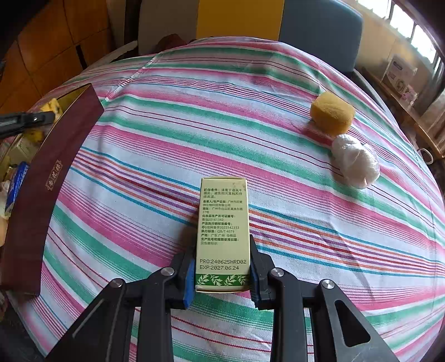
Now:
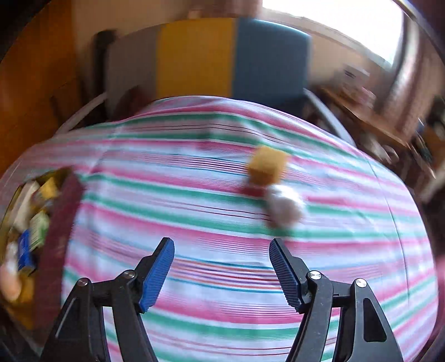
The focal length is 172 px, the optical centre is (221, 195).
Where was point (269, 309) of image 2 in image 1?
hidden
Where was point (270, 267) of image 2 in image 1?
[339, 232]
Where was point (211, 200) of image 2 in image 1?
[269, 134]
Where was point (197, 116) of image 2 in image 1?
[250, 52]
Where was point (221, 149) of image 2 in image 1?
[277, 86]
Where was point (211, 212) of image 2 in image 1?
[269, 147]
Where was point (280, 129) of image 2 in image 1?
[338, 86]
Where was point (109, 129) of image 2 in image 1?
[141, 61]
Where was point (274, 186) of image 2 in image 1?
[344, 136]
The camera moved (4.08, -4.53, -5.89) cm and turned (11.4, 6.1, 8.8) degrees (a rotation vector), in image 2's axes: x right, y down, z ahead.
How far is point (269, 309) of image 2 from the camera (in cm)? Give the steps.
In image 1: hidden, so can't triangulate
Estimated depth ≈ 16.2 cm
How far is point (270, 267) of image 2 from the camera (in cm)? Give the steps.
In image 1: (339, 232)
Lens distortion: too large to triangulate
Estimated depth ≈ 19.5 cm
